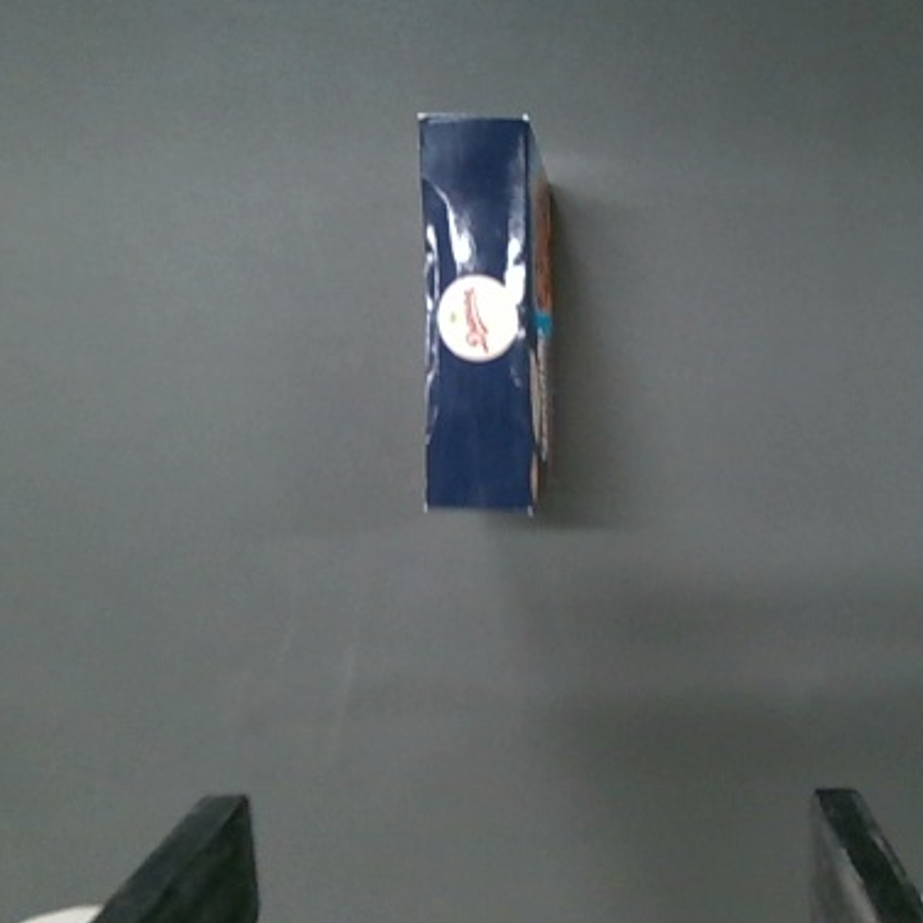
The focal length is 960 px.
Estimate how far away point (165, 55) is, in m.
0.476
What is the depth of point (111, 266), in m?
0.487
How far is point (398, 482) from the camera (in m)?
0.500
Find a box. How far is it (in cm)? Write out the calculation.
Position in the image: (484, 185)
Opposite edges: (485, 118), (490, 505)
Apparent size = sqrt((490 - 485)**2 + (505 - 118)**2) = 387 px
Actual size ~ 14.9 cm
Distance from the camera = focal length * actual size / apparent size = 960 * 14.9 / 387 = 37.0 cm
